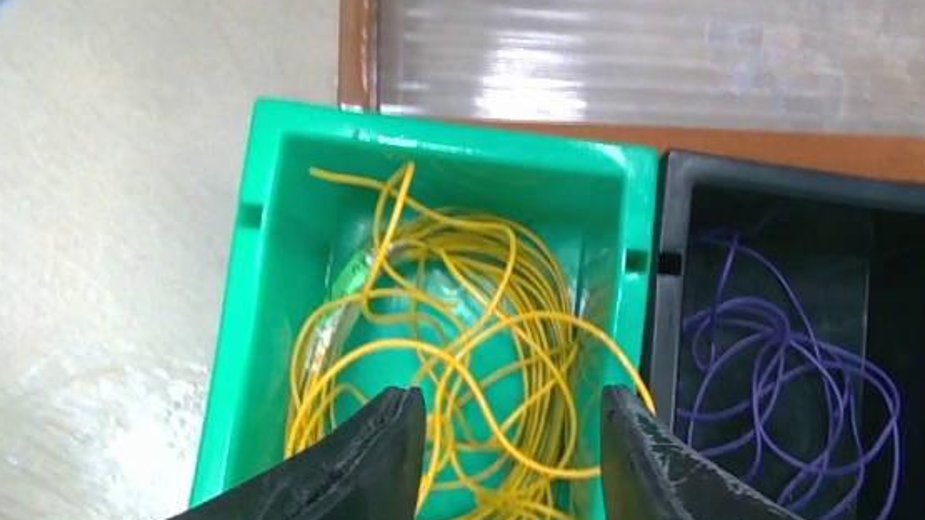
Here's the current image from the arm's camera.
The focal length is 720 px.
From this vantage point, how far off is the black bin at [897, 257]? Tell me briefly.
Answer: Relative to the camera, the black bin at [897, 257] sits at a depth of 276 millimetres.
Quick one: lateral offset from the jaws to the black bin at [897, 257]? Tell me briefly.
Answer: Measured left/right from the fingertips, the black bin at [897, 257] sits 144 millimetres right.
